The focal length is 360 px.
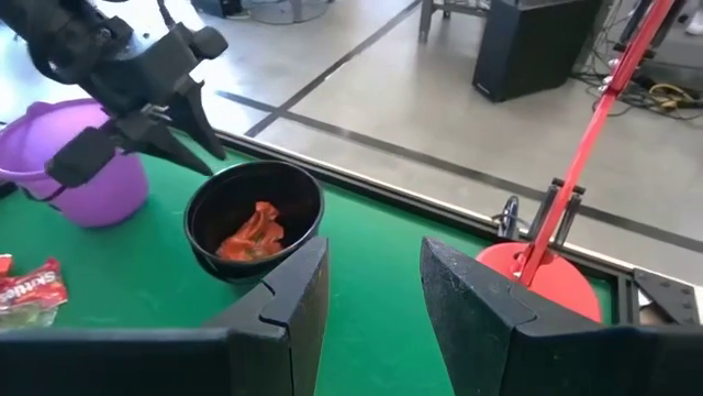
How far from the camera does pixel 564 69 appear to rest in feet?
7.401

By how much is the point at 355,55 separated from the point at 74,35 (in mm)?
2676

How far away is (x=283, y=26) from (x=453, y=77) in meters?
1.641

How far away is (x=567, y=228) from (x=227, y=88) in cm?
245.1

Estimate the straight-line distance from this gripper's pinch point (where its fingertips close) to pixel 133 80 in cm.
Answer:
26.5

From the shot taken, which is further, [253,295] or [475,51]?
[475,51]

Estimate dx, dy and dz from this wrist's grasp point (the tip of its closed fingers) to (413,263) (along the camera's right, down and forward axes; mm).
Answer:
(73, 69, 354)

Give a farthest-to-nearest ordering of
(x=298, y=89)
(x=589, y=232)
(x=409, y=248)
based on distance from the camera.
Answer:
(x=298, y=89), (x=589, y=232), (x=409, y=248)

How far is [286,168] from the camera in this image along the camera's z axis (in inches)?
16.82

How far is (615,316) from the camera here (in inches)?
15.65

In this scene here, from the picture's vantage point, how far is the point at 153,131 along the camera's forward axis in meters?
0.302

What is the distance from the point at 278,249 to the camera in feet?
1.480

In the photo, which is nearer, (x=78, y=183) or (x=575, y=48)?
(x=78, y=183)

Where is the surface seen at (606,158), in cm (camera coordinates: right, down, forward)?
(136.8, -19.6, 188.1)

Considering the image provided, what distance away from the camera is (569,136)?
2003 millimetres

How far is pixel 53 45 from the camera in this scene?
0.261 meters

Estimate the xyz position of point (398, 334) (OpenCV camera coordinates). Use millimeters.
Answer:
(54, 154, 397)

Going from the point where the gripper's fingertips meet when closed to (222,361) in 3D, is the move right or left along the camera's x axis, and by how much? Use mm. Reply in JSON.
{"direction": "left", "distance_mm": 23}

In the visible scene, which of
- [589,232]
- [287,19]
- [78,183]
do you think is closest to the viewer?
[78,183]

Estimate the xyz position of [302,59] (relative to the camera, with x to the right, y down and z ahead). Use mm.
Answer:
(-354, -1030, 2707)

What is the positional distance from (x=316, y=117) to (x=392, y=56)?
3.125ft

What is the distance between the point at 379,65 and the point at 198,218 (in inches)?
97.00

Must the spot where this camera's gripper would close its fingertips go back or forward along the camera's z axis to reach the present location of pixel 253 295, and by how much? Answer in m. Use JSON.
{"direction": "back", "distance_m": 0.040}

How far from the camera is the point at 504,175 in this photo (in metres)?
1.795

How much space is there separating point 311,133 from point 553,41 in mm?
1493

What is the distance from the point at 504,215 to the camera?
0.478m

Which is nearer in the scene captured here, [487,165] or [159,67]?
[159,67]
